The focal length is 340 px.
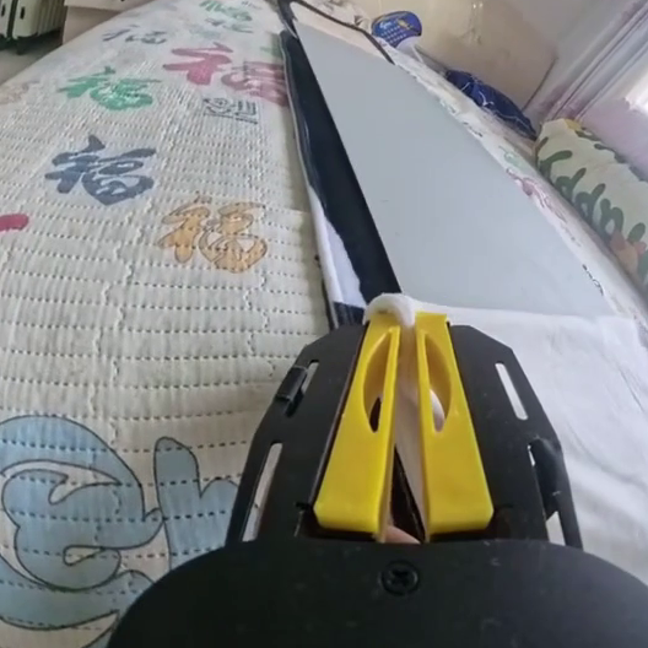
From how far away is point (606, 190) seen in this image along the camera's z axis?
96.1cm

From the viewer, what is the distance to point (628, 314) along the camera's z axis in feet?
1.981

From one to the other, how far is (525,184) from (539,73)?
2160mm

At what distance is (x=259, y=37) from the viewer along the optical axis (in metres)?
0.666

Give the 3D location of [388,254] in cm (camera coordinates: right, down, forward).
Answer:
(5.6, -6.2, 29.8)

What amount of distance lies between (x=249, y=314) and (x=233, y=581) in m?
0.178

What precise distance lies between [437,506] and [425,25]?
2519 millimetres

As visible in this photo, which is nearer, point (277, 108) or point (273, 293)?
point (273, 293)

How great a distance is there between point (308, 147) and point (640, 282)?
1.259 m

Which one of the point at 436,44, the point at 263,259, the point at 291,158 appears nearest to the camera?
the point at 263,259

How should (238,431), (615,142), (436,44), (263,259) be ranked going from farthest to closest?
(436,44)
(615,142)
(263,259)
(238,431)

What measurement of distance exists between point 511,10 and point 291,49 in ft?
7.244

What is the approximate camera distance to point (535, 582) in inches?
1.54

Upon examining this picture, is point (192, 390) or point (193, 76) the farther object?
point (193, 76)

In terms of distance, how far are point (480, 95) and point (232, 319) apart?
215.1 cm

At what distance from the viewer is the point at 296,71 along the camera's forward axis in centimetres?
53.6

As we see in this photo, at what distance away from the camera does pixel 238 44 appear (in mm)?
575

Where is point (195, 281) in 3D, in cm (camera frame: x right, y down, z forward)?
(-8.4, -2.6, 22.0)

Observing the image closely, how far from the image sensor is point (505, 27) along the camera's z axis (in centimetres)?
161.9

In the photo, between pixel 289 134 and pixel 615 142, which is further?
pixel 615 142

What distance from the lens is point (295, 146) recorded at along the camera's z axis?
36.2 centimetres

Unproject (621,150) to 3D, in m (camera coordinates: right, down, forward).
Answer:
(1.260, -0.778, 1.000)

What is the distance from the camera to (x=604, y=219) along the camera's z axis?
3.220 ft
